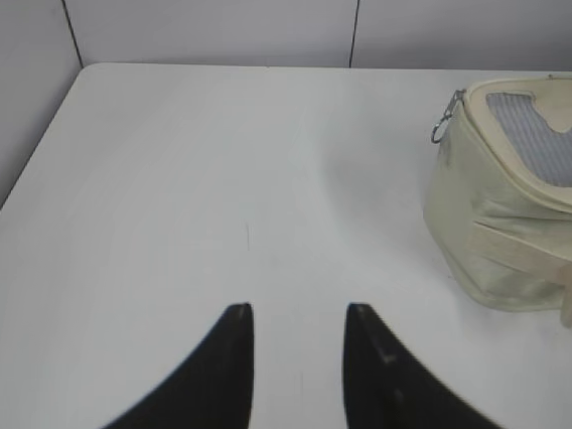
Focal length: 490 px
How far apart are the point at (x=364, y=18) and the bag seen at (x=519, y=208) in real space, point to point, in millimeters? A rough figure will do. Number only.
379
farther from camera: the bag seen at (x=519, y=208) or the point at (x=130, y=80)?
point at (x=130, y=80)
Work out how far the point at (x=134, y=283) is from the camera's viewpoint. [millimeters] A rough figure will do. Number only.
384
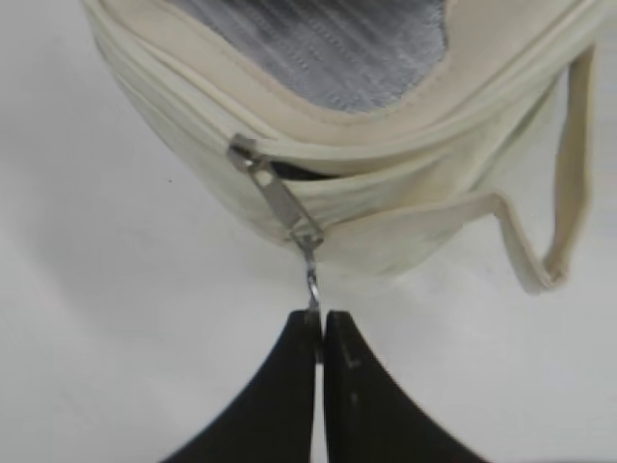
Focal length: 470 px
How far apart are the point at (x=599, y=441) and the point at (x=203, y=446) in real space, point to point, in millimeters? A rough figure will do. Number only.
150
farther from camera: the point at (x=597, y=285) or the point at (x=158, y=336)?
point at (x=158, y=336)
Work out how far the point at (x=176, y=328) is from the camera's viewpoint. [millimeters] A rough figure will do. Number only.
208
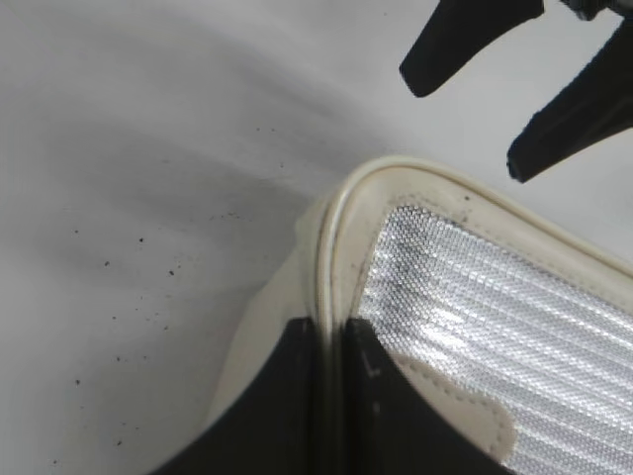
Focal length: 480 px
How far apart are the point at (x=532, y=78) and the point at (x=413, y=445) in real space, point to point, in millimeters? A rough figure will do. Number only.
241
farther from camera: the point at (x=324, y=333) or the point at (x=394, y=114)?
point at (x=394, y=114)
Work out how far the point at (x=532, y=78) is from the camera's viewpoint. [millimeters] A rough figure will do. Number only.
260
